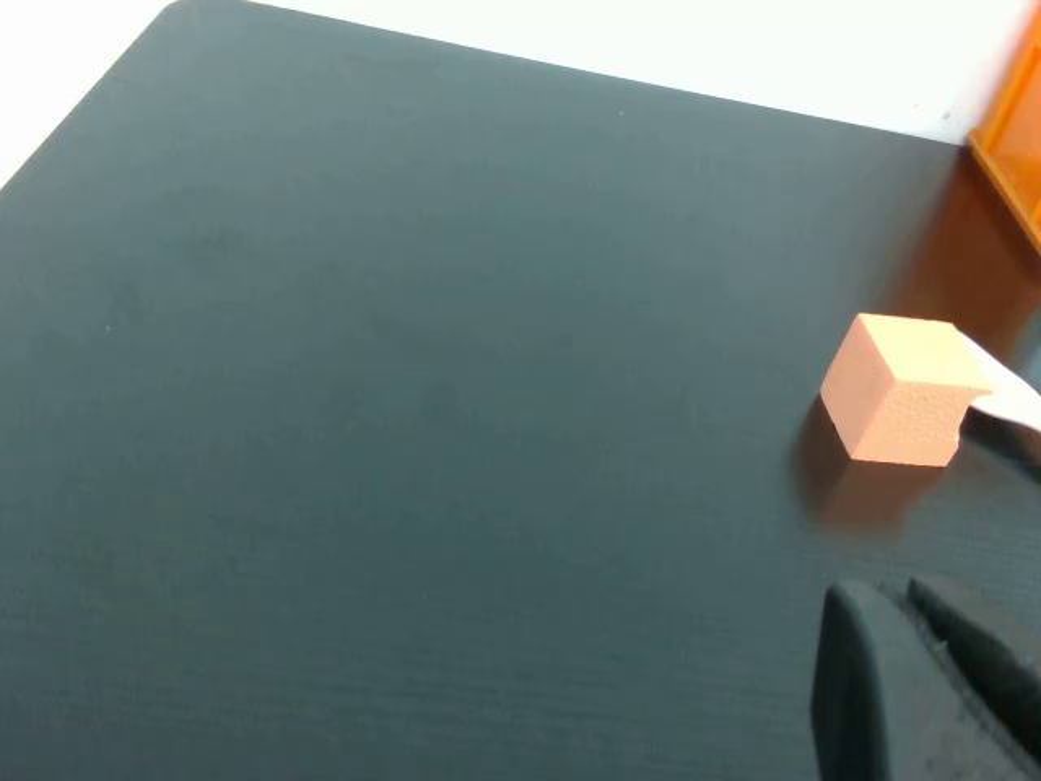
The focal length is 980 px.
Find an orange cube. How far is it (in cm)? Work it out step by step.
Pixel: (905, 378)
Edges: (824, 382), (974, 398)
Size in pixels = sqrt((974 - 824)^2 + (398 - 382)^2) = 151 px
Physical size ≈ 5.1 cm
Distance = focal length * physical size / size in pixels = 980 * 5.1 / 151 = 33.1 cm
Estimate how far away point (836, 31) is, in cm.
54.5
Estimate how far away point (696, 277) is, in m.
0.41
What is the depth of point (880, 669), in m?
0.09
